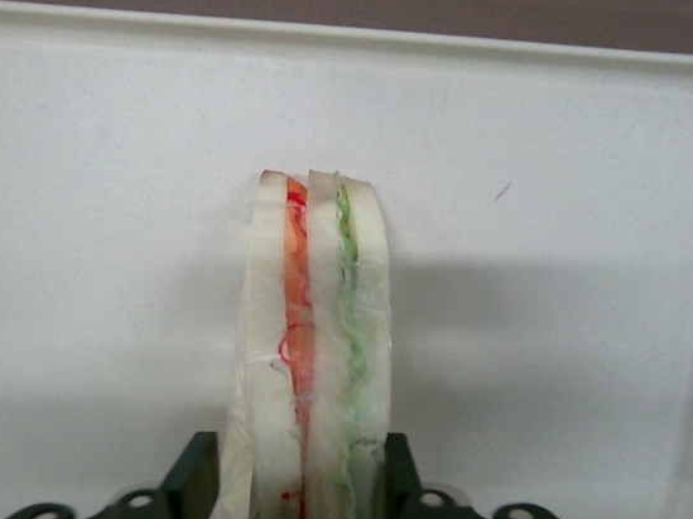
Distance and direction, both horizontal and vertical, from the gripper's aim to the tray seen at [556, 182]? I need it in inches. Roughly is fine.
Answer:
About 4 inches right and 4 inches up.
Still short of the tray seen at [556, 182] after the jaws advance 1 inch straight ahead? Return a boolean.
Answer:
True
